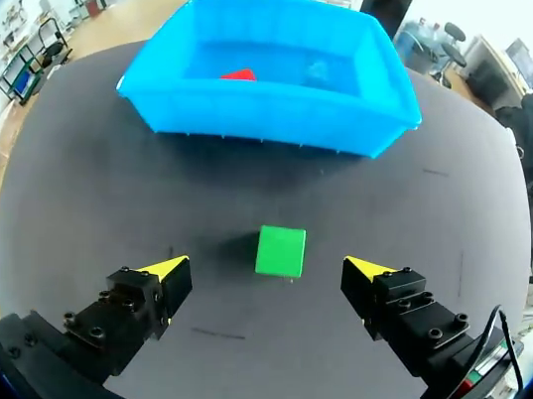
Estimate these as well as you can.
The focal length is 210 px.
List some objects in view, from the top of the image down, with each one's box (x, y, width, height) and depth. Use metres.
1. red block: [220, 68, 36, 13], 0.163 m
2. green cube: [255, 225, 51, 53], 0.128 m

